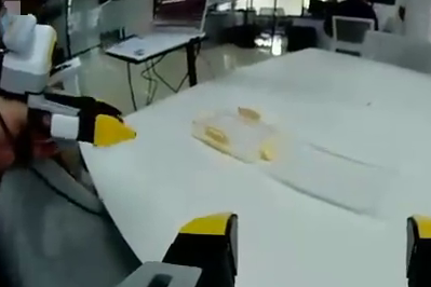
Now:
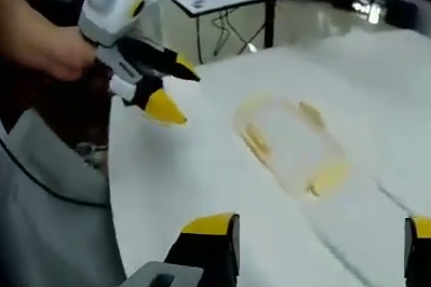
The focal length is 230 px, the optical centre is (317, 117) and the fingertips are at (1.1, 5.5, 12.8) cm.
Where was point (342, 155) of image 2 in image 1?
[279, 134]
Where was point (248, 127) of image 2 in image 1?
[206, 129]
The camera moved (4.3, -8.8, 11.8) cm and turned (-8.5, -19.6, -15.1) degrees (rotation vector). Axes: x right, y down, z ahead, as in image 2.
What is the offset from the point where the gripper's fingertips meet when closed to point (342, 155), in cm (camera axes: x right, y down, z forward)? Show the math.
Match in image 1: (279, 134)
Lens distortion: small
With the camera's turn undone = (279, 134) rotated by (8.5, 19.6, 15.1) degrees = (359, 100)
Disparity in y = 100 - 155 = -55 px
Pixels from centre = 100 - 117 = -17 px
Depth = (focal length * move down - pixels from centre * move ahead) / disparity = (230 * (-8.8) - (-17) * 11.8) / (-55) = (-2024 - (-200.6)) / (-55) = -1823.4 / (-55) = 33.2 cm
Right of the camera: about 3.7 cm
Down from the camera: about 5.6 cm
From the fingertips = (right, down, depth) - fingertips = (3.7, 5.6, 33.2) - (1.1, 5.5, 12.8) = (2.6, 0.1, 20.4) cm
Between the fingers? no
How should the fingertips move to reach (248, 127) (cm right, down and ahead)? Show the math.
Match in image 1: (206, 129)
Lens distortion: too large to triangulate
Depth: about 30.9 cm
Right of the camera: about -9.6 cm
Down from the camera: about 1.4 cm
From the fingertips = (right, down, depth) - fingertips = (-9.6, 1.4, 30.9) - (1.1, 5.5, 12.8) = (-10.7, -4.1, 18.1) cm
Between the fingers? no
